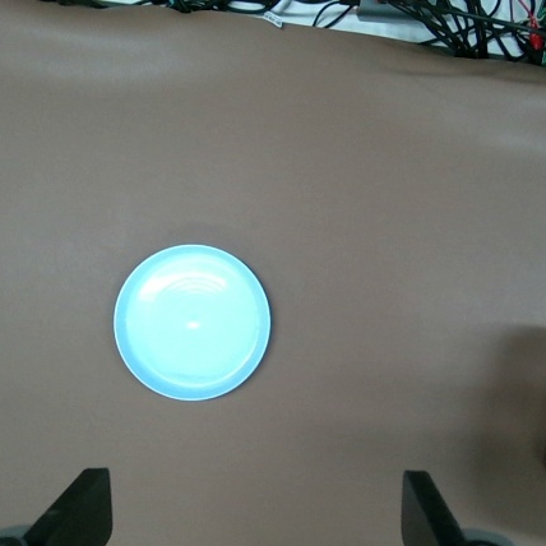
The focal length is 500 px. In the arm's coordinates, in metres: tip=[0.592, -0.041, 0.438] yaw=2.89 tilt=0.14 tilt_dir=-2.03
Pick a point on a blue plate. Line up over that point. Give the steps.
Blue plate: at (194, 322)
Going straight down, the gripper lands at: (270, 380)
Gap right in the picture ≈ -0.090 m
Gap up in the picture ≈ 0.073 m
Picture right, in the arm's axes = (cos(yaw), sin(yaw)) = (cos(2.89), sin(2.89)) = (-0.969, 0.249)
Picture up, in the arm's axes = (-sin(yaw), cos(yaw)) = (-0.249, -0.969)
Move = gap right * picture right + gap up * picture up = -0.090 * (-0.969, 0.249) + 0.073 * (-0.249, -0.969) = (0.069, -0.093) m
Goal = tip + move = (0.592, -0.041) + (0.069, -0.093) = (0.661, -0.134) m
Distance to move = sqrt(0.069^2 + (-0.093)^2) = 0.116 m
Lined up before moving (within 0.02 m)? 0.116 >= 0.02, so no
